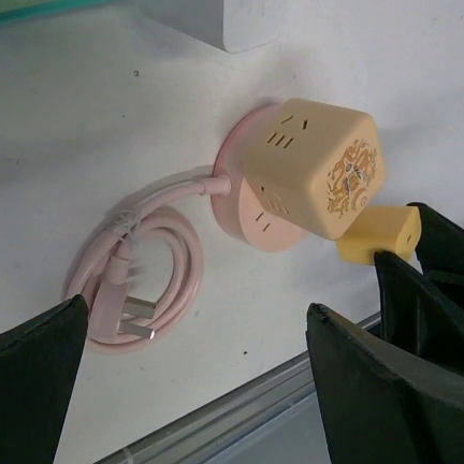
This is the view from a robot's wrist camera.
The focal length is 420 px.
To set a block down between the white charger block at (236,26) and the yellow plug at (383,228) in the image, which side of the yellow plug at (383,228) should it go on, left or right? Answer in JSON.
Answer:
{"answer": "left"}
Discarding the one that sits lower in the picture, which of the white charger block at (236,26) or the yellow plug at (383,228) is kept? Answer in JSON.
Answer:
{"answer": "the white charger block"}
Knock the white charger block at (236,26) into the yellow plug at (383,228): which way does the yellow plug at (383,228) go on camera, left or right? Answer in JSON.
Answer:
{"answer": "right"}
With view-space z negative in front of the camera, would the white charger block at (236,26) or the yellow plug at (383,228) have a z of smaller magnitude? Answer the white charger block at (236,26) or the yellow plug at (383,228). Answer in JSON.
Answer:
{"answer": "the white charger block"}
